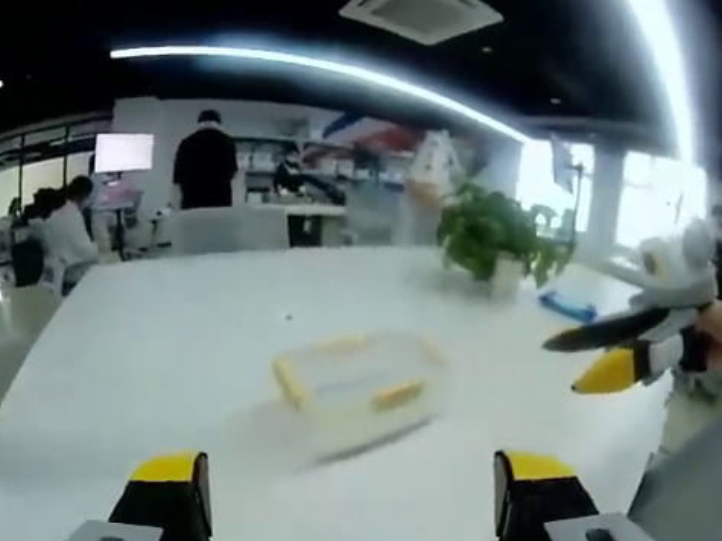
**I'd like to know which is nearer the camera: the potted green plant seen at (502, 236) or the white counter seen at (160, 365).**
The white counter.

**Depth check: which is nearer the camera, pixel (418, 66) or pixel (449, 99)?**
Pixel (418, 66).

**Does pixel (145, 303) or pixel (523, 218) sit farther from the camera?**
Pixel (523, 218).

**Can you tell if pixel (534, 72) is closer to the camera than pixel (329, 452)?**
No.

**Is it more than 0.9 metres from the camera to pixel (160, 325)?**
No.

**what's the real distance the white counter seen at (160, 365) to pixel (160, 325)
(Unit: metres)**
0.138 metres.

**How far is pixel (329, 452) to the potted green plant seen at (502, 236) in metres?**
0.678 metres.

